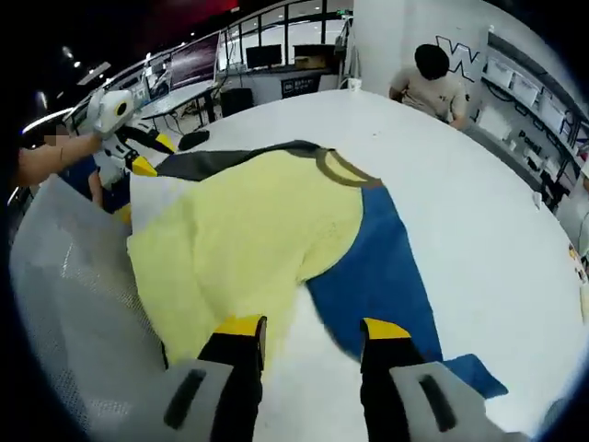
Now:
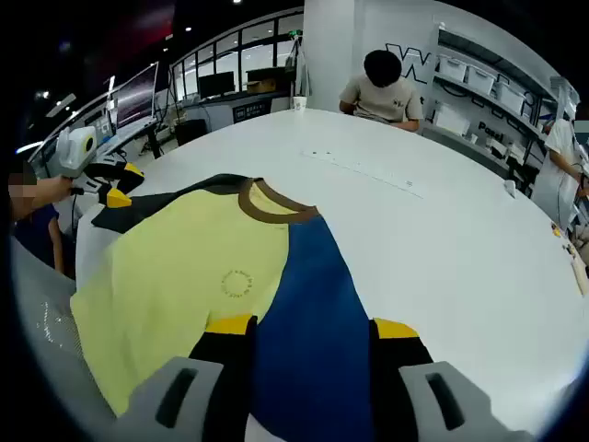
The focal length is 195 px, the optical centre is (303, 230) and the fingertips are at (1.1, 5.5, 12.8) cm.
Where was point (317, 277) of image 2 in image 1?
[385, 230]
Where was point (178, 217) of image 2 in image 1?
[260, 171]
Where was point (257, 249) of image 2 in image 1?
[337, 203]
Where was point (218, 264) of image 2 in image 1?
[304, 212]
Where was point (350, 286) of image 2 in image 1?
[406, 242]
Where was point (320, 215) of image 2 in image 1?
[384, 185]
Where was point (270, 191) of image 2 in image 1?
[342, 160]
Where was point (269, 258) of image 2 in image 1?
[347, 212]
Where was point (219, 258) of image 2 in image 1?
[306, 206]
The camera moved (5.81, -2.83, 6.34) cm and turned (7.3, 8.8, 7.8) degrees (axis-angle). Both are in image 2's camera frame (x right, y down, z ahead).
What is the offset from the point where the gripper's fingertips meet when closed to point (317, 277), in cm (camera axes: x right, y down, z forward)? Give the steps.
Same point in image 1: (385, 230)
Lens distortion: too large to triangulate
Depth by eye ≈ 19.6 cm
Right of the camera ≈ 1.5 cm
Down from the camera ≈ 4.9 cm
From the fingertips = (right, down, depth) − fingertips = (1.5, 4.9, 19.6) − (1.1, 5.5, 12.8) = (0.4, -0.6, 6.8) cm
Would the fingertips close on that exact spot? no
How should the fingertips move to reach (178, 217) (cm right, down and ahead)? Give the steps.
Same point in image 1: (260, 171)
Lens distortion: too large to triangulate
Depth by eye ≈ 25.6 cm
Right of the camera ≈ -19.3 cm
Down from the camera ≈ -1.9 cm
From the fingertips = (right, down, depth) − fingertips = (-19.3, -1.9, 25.6) − (1.1, 5.5, 12.8) = (-20.4, -7.4, 12.8) cm
Would the fingertips close on that exact spot? no
